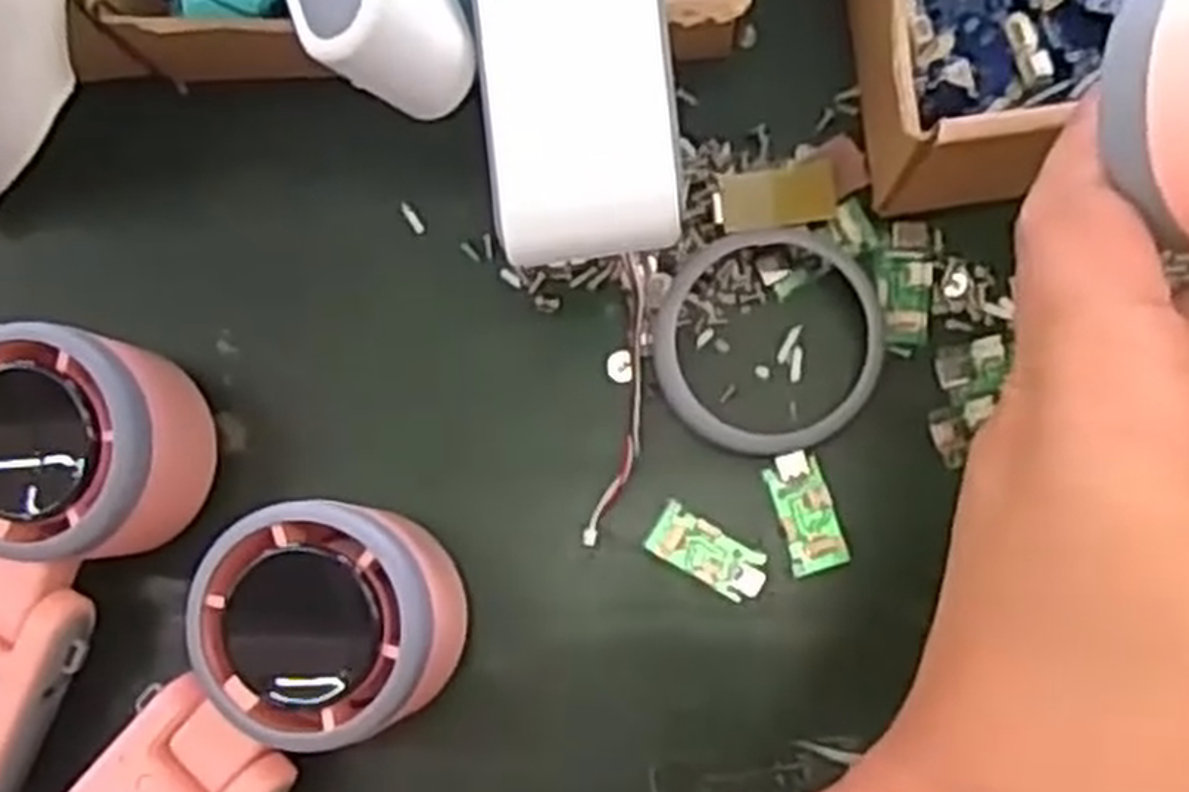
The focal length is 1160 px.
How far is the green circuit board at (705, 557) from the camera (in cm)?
31.2
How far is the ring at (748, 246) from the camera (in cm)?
30.7
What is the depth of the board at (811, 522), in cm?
30.8
